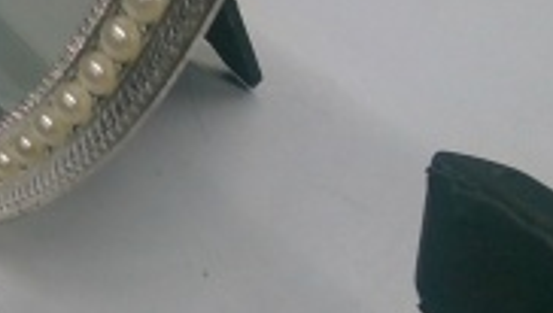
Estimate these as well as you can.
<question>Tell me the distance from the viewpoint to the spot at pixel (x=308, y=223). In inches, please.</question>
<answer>About 8 in.</answer>
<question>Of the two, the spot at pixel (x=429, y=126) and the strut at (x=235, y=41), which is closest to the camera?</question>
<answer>The strut at (x=235, y=41).</answer>
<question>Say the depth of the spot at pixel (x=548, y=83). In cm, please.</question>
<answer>About 27 cm.</answer>
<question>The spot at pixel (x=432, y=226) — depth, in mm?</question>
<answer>About 100 mm.</answer>
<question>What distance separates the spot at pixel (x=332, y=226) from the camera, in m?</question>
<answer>About 0.20 m.</answer>
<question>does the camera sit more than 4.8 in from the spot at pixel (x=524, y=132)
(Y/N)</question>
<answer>Y.</answer>
